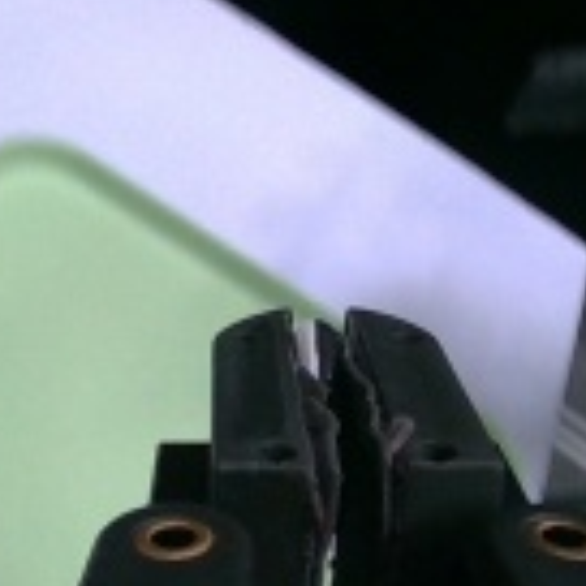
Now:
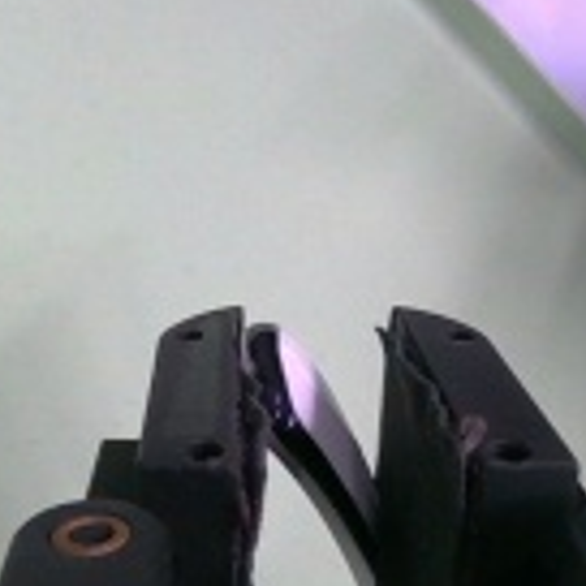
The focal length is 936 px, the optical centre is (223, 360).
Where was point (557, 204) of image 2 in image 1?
hidden
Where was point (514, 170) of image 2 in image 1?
hidden
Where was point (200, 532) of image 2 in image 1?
on the gripper
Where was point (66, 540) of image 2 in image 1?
on the gripper
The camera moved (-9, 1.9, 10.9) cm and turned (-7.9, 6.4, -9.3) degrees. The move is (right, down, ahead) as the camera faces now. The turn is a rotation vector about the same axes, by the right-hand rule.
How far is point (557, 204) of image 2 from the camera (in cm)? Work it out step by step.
In image 1: hidden, so can't triangulate
Depth ≈ 28.8 cm
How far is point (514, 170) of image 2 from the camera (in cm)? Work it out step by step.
In image 1: hidden, so can't triangulate
Depth ≈ 28.1 cm
